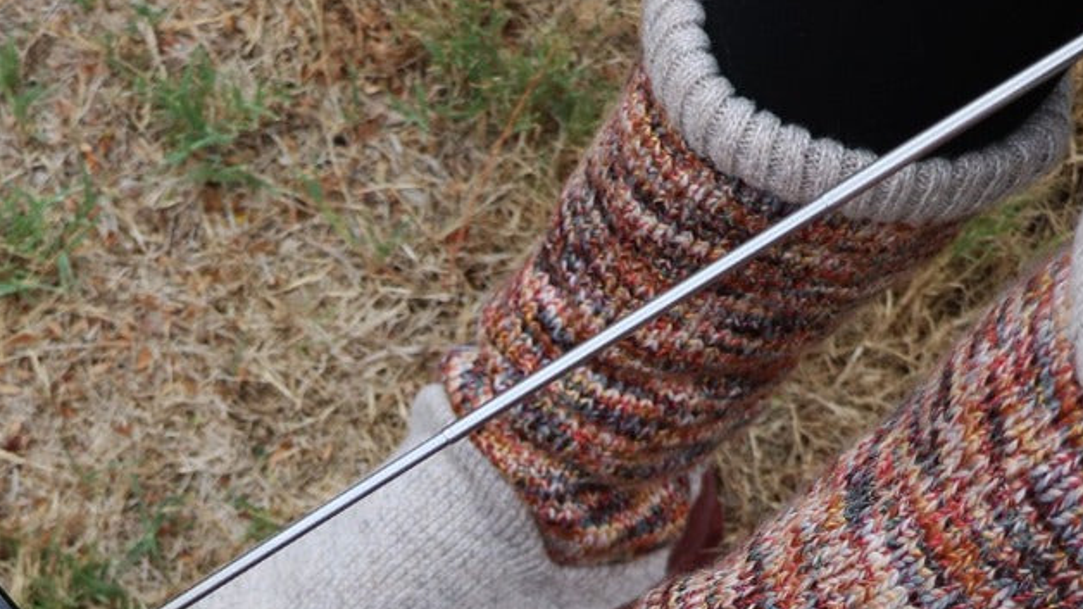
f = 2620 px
The sock cuff at (792, 145) sits 84.4 centimetres from the camera.
